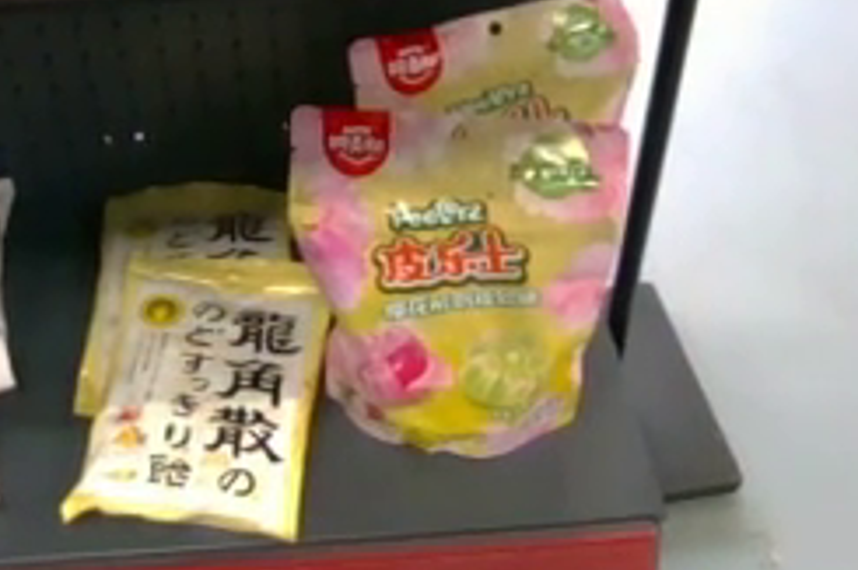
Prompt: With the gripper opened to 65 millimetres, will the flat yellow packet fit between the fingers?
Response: no

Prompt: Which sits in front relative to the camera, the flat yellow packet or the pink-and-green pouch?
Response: the pink-and-green pouch

